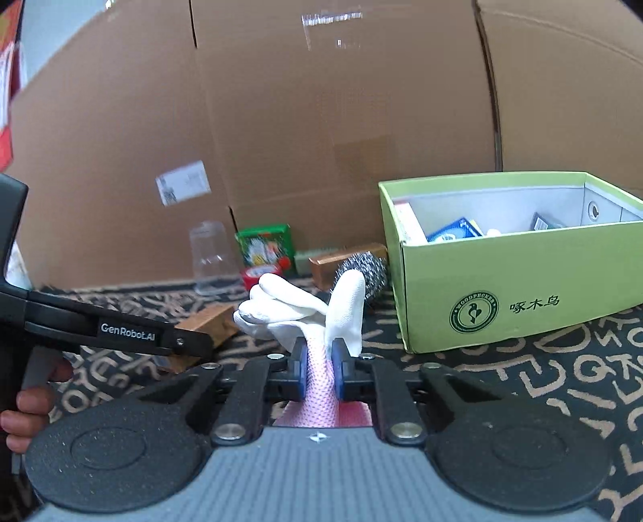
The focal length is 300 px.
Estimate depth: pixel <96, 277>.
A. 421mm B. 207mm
A. 421mm
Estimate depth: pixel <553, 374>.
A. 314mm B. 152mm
B. 152mm
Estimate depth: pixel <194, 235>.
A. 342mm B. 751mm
A. 342mm
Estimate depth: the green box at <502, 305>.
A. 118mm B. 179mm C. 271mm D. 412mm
B. 179mm
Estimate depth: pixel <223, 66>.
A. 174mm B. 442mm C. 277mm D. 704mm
C. 277mm
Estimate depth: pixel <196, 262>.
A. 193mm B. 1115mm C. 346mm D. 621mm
C. 346mm
